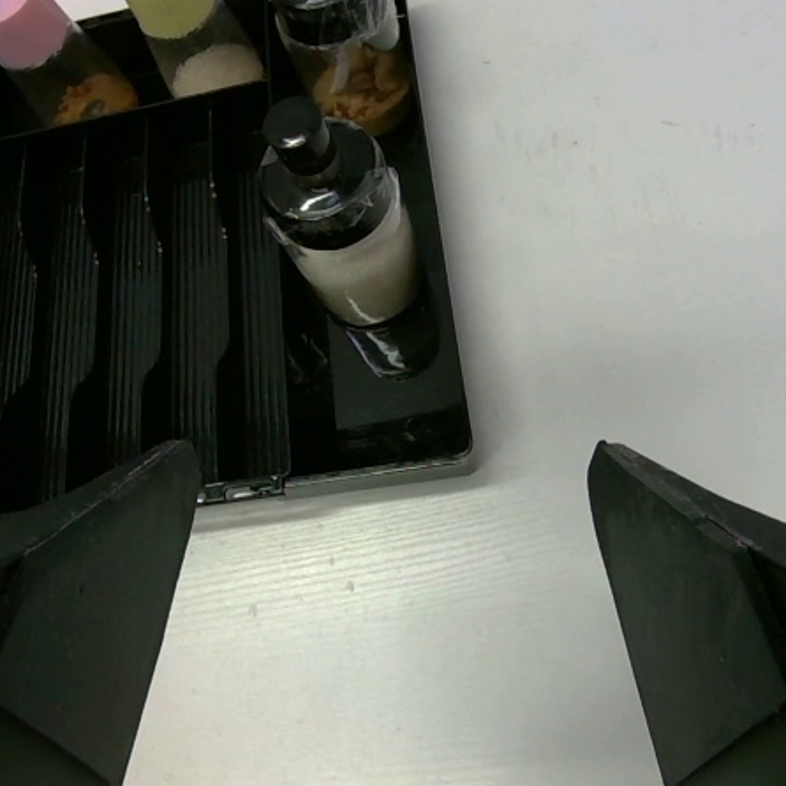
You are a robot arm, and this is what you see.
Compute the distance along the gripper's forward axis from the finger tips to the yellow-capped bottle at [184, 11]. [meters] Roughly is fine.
0.31 meters
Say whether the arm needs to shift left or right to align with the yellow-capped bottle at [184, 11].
left
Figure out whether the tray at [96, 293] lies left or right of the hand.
left
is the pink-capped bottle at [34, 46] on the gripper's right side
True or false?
false
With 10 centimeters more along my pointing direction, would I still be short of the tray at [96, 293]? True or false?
true
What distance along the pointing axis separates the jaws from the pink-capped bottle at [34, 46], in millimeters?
313 millimeters
